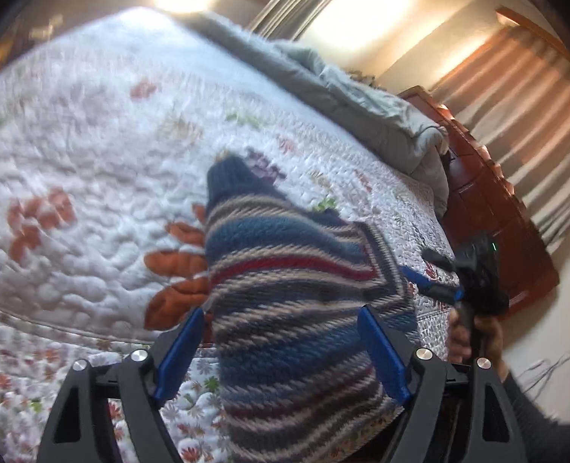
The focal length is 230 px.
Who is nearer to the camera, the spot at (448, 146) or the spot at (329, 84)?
spot at (329, 84)
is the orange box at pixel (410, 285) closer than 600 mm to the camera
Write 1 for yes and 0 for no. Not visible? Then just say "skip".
skip
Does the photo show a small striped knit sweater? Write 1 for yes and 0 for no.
1
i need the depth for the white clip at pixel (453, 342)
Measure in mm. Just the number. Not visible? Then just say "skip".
skip
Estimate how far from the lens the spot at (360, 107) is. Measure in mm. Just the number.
862
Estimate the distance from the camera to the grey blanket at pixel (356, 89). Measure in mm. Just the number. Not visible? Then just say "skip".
916
